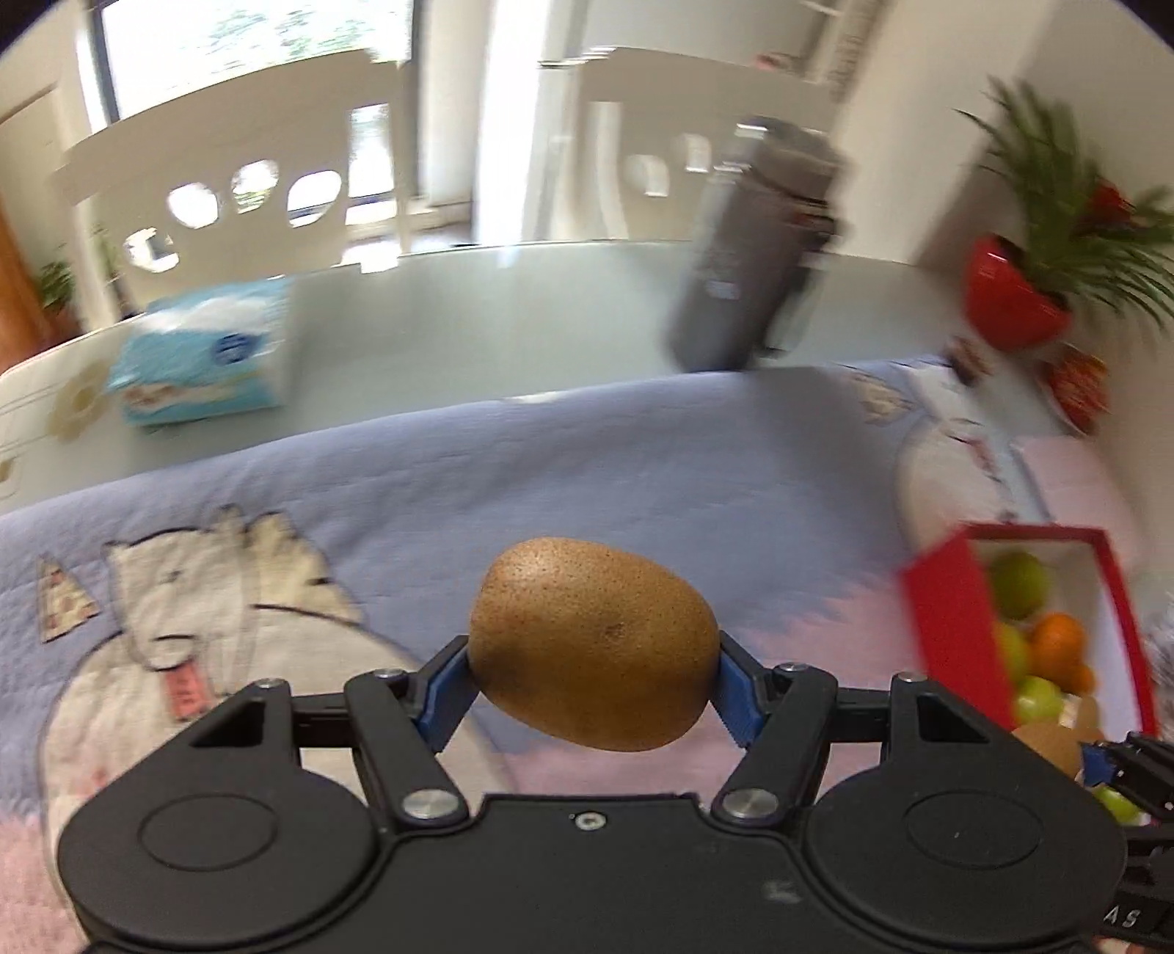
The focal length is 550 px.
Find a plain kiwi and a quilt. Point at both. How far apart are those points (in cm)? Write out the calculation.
Plain kiwi: at (593, 645), depth: about 11.4 cm
Quilt: at (587, 454), depth: about 30.9 cm
Gap across the image: about 6.1 cm
Depth gap = 30.9 - 11.4 = 19.5 cm
Distance = sqrt(gap across the image^2 + depth gap^2) = sqrt(6.1^2 + 19.5^2) = 20.4 cm
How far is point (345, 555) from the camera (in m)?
0.261
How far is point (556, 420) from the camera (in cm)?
31.2
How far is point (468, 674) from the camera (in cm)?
12.2
